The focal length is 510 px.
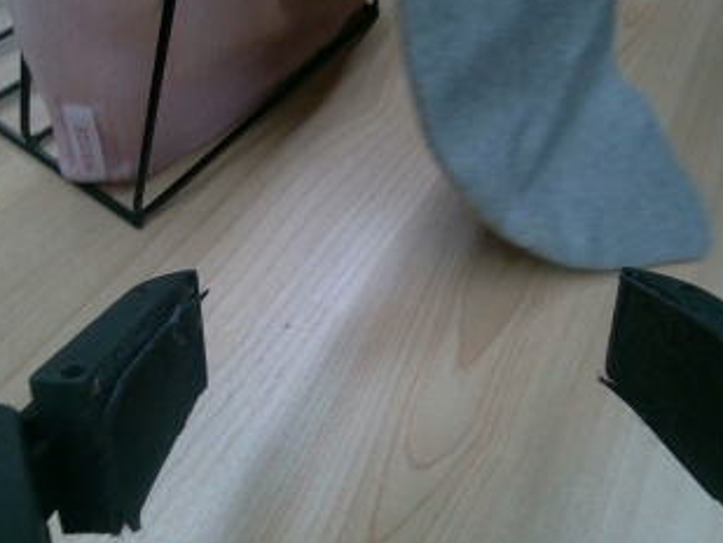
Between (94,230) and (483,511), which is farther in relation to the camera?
(94,230)

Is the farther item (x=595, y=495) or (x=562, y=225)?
(x=562, y=225)

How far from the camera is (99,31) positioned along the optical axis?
15.2cm

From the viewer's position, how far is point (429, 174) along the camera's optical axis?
0.788 ft

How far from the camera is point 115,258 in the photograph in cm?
19.4

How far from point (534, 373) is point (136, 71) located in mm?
182

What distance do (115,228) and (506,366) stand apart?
0.164 meters

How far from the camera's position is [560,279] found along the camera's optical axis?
222 millimetres

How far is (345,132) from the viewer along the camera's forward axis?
24.5 cm

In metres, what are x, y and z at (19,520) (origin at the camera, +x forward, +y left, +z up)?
(0.047, 0.032, -0.023)

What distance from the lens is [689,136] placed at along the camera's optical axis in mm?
279

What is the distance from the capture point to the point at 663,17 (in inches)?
13.24

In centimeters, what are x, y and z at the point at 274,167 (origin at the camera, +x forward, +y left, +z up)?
(22.8, 3.9, 4.7)

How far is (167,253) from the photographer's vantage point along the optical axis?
0.199m

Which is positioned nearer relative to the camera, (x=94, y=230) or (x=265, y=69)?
(x=94, y=230)

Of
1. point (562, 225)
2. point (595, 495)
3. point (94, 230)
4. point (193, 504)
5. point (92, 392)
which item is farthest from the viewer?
point (562, 225)

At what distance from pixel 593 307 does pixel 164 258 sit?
0.584 ft

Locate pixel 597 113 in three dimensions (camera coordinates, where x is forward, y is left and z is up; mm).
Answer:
(270, -126, 84)

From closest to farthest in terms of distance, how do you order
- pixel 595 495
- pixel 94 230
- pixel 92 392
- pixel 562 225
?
pixel 92 392 < pixel 595 495 < pixel 94 230 < pixel 562 225

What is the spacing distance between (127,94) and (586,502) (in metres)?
0.214

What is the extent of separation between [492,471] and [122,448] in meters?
0.141

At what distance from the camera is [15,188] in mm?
203

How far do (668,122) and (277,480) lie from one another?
10.83 inches
